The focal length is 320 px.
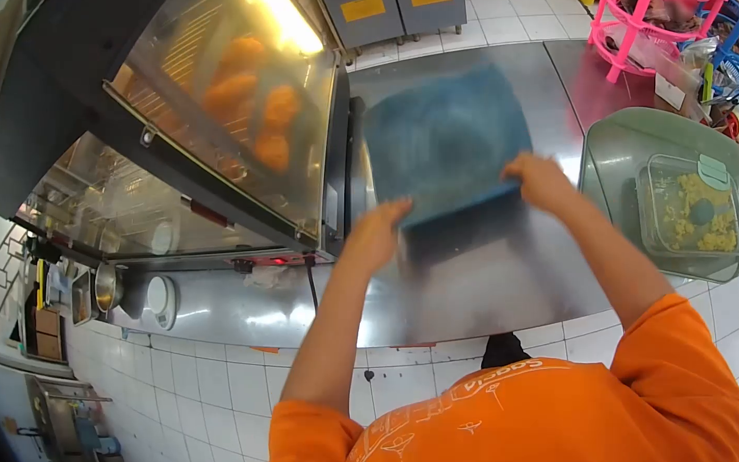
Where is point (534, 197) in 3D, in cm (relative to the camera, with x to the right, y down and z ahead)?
(23.1, -4.5, 40.5)

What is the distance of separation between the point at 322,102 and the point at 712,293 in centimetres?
187.5

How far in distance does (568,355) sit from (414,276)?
92.7 cm

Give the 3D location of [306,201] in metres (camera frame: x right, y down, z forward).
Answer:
(-0.111, -0.050, 0.550)

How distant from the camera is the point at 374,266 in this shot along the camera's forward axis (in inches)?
17.01

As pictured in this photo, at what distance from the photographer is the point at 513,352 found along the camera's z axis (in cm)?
108.8

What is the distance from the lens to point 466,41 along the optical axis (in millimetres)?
1792

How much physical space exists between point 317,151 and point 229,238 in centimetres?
39.3

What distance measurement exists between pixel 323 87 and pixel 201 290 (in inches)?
50.45

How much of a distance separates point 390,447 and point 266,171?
377 mm

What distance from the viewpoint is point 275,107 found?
52.6 centimetres

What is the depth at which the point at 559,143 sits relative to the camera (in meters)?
0.600

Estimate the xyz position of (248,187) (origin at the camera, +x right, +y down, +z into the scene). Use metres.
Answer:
(-0.167, -0.056, 0.414)

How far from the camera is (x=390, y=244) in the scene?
0.462 metres

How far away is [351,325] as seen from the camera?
15.42 inches

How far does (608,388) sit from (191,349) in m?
2.245

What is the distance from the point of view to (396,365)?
53.66 inches

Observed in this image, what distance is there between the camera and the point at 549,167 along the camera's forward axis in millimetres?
396
